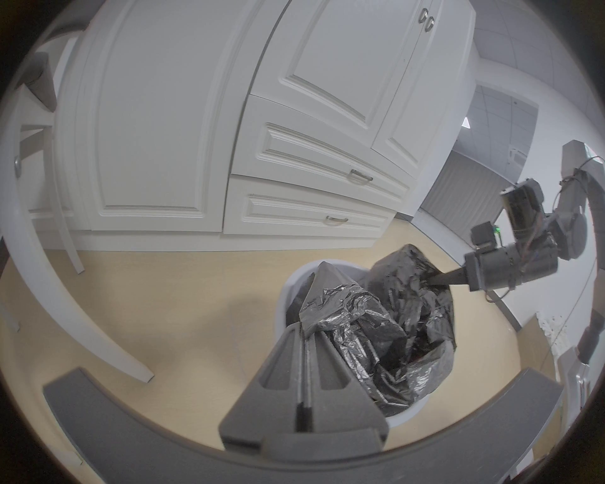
Prompt: The spot at (395, 119) — depth?
Response: It's roughly 0.424 meters from the lens.

Prompt: How far back from the lens is the spot at (205, 336)?
Response: Estimated at 0.291 meters.

Prompt: Estimate how far from the lens the spot at (332, 229) is.
Response: It's 0.653 meters away.

Prompt: camera to the spot at (174, 319) distance pls
Response: I'd estimate 0.287 meters.

Prompt: How far is it from the spot at (395, 119) over to the spot at (201, 268)?
Response: ~0.784 meters

Prompt: Please estimate how far the spot at (320, 204) lies from the spot at (190, 367).
Response: About 0.560 meters apart.

Prompt: Pick the nearer of the spot at (201, 268) and the spot at (320, 204).
Response: The spot at (201, 268) is closer to the camera.

Prompt: How far into the scene is the spot at (190, 367), counting from the camera?
Response: It's 0.229 meters away.

